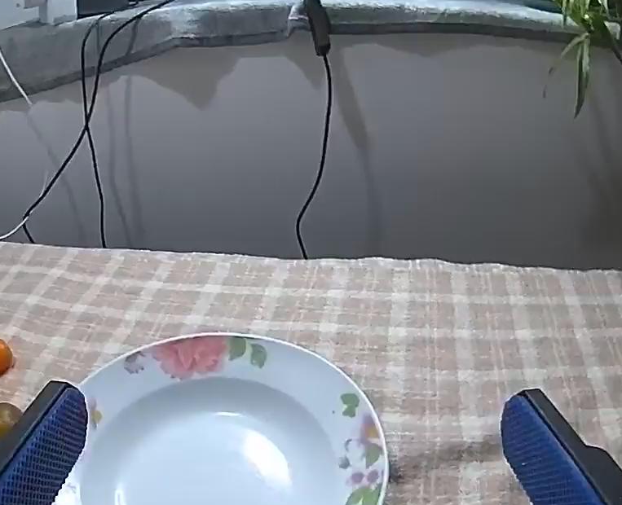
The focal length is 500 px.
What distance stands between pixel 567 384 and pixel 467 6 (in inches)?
13.68

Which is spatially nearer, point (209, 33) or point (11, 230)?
point (209, 33)

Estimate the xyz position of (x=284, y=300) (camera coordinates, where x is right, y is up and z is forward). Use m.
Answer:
(-0.020, -0.036, 0.378)

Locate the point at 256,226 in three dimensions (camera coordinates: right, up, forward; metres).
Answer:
(-0.064, 0.031, 0.584)

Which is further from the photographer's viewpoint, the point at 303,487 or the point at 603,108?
the point at 603,108

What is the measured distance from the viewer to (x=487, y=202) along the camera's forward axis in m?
0.536

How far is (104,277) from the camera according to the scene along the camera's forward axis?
40.3 cm

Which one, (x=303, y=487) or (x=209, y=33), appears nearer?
(x=303, y=487)

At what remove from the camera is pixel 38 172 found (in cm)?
57.4

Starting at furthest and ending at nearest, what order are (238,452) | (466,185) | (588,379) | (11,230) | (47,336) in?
(11,230) → (466,185) → (47,336) → (588,379) → (238,452)

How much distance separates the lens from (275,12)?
1.449ft

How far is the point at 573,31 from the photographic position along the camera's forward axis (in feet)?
1.356

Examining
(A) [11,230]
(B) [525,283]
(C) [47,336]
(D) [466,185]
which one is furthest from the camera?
(A) [11,230]

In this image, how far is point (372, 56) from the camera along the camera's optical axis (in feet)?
1.520

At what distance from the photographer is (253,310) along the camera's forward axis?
1.211 ft

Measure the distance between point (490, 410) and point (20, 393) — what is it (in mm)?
308

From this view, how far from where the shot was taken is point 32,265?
0.417 meters

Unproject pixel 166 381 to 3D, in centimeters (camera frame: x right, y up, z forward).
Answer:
(-8.5, -7.7, 28.3)

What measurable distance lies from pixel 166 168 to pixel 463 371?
0.400 metres

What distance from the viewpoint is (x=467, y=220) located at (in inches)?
21.72

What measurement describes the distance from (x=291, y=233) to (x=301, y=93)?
168mm

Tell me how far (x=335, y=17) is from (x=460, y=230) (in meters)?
0.275

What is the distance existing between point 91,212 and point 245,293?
12.86 inches
